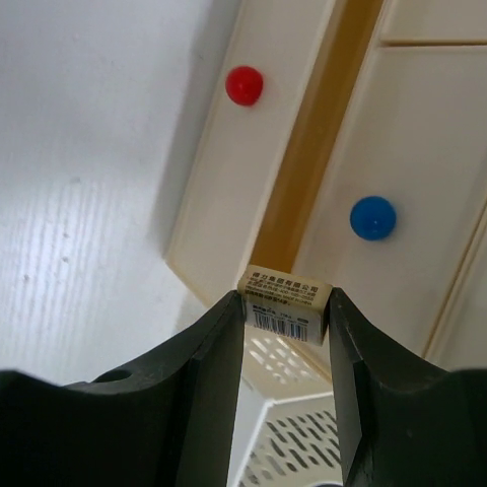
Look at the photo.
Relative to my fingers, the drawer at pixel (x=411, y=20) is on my right.
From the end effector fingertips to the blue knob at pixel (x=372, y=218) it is 4.9 centimetres.
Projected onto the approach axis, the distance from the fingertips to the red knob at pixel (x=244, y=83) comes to 10.2 centimetres.
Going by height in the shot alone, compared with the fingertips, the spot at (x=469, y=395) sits lower.
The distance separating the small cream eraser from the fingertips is 1.7 centimetres.
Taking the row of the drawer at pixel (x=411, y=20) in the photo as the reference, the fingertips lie below it.
